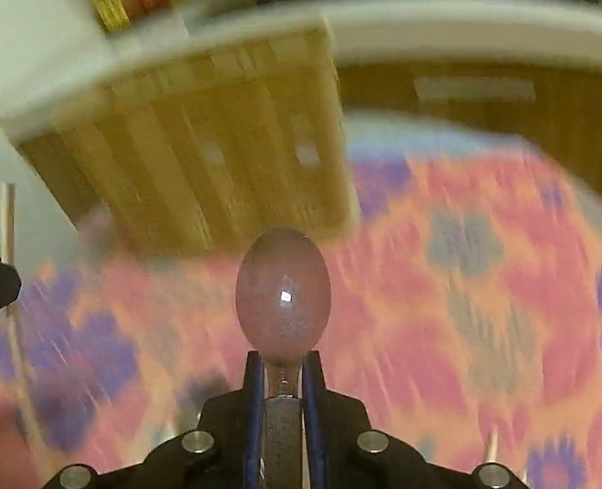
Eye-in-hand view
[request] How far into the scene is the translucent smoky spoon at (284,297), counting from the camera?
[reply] 12.7 centimetres
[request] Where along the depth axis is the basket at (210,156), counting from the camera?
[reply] 23.3 centimetres
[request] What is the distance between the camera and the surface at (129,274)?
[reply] 31.0 centimetres
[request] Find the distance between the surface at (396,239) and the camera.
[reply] 28.1 centimetres
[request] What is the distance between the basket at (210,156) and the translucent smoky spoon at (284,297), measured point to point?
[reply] 13.8 centimetres
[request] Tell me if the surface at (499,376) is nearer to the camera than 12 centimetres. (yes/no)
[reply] No
